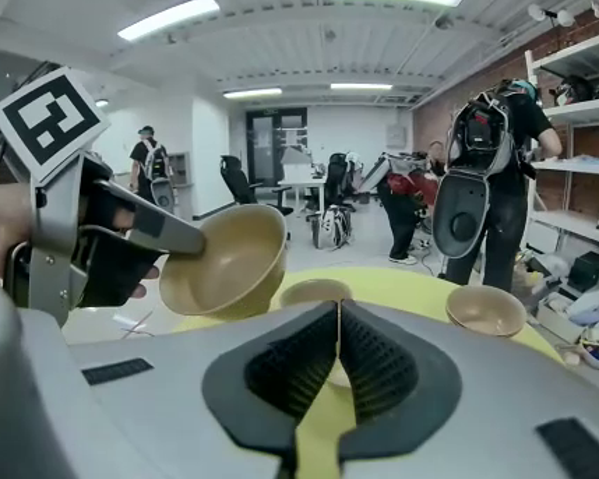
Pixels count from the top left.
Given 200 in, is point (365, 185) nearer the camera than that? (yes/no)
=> Yes.
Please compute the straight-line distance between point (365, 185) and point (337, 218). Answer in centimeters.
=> Around 60.4 cm.
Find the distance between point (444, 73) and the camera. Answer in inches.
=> 115.9 in from the camera.
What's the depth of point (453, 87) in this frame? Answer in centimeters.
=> The depth is 279.7 cm.
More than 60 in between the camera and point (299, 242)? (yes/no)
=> Yes.
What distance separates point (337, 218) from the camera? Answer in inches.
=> Depth: 98.4 in.
